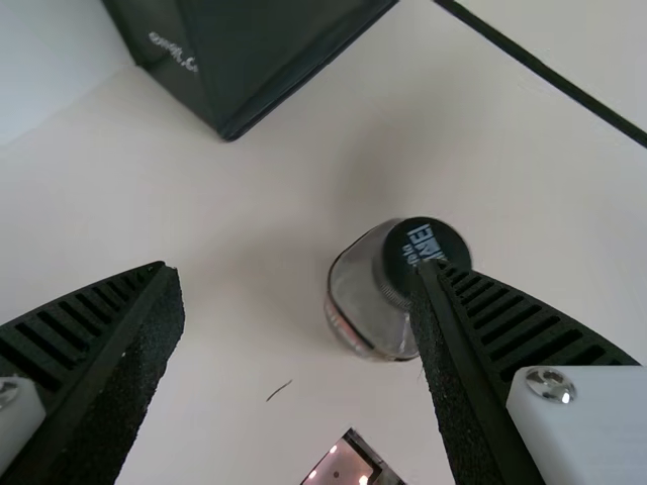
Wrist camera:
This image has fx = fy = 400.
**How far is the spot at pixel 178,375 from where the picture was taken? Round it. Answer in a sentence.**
The image puts the spot at pixel 178,375 at a depth of 0.29 m.

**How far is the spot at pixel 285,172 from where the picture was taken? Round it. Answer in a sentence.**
The image puts the spot at pixel 285,172 at a depth of 0.35 m.

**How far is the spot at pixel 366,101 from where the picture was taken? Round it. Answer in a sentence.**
The image puts the spot at pixel 366,101 at a depth of 0.38 m.

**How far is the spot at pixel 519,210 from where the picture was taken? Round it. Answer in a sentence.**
The image puts the spot at pixel 519,210 at a depth of 0.35 m.

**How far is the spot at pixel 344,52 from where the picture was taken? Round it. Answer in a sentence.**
The image puts the spot at pixel 344,52 at a depth of 0.40 m.

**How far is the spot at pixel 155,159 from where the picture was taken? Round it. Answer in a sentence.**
The image puts the spot at pixel 155,159 at a depth of 0.35 m.

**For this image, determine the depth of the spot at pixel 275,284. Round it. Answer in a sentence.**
Along the camera's viewing axis, the spot at pixel 275,284 is 0.32 m out.

